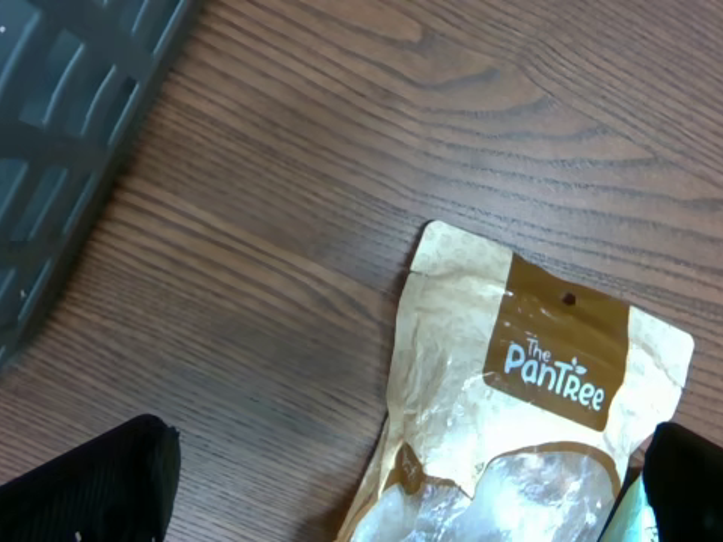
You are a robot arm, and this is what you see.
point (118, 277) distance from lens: 23.6 centimeters
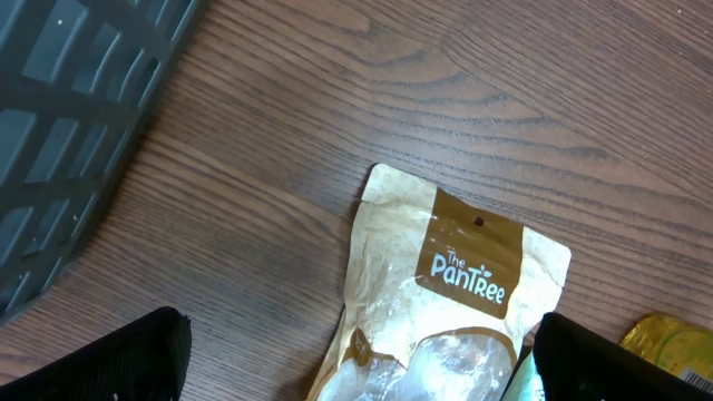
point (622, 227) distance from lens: 25.7 centimeters
